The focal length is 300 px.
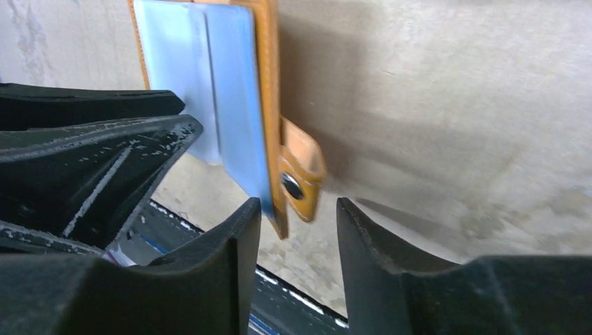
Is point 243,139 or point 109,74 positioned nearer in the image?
point 243,139

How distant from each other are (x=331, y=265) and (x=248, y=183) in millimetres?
73

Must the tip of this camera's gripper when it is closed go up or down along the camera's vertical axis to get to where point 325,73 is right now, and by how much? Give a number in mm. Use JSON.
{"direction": "up", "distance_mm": 60}

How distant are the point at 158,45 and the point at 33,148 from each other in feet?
0.32

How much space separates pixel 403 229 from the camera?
5.75 inches

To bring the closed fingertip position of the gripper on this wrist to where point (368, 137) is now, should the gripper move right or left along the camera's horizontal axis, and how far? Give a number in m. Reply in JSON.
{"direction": "right", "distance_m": 0.032}

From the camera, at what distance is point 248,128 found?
0.14 meters

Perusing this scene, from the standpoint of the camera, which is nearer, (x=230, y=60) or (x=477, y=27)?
(x=477, y=27)

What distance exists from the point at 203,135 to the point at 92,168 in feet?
0.22

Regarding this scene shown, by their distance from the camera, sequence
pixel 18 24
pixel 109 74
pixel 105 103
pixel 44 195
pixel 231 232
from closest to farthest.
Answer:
1. pixel 231 232
2. pixel 44 195
3. pixel 105 103
4. pixel 109 74
5. pixel 18 24

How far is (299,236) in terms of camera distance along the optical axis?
0.636ft

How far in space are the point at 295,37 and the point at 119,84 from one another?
0.618ft

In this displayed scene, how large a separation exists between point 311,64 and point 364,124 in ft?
0.12

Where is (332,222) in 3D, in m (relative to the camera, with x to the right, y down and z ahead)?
(0.017, 0.028, 0.172)

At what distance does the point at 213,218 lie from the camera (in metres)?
0.25

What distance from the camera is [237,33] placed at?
0.394ft

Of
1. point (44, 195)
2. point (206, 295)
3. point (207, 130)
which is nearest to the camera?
point (206, 295)

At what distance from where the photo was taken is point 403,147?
0.425 feet

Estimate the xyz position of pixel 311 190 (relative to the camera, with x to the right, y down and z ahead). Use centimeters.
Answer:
(0.4, 0.8, 12.6)

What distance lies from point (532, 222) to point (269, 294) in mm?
184

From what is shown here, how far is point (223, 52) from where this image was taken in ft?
0.47

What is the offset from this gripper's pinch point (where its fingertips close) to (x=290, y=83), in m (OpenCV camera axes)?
(-0.004, -0.060, 0.001)

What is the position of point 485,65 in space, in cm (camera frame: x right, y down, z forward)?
(6.2, -3.6, 10.1)

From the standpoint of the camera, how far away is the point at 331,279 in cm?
19.2

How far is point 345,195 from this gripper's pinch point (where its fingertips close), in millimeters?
26

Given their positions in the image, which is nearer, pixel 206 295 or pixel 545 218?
pixel 206 295

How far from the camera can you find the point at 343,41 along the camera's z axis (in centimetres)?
12.7
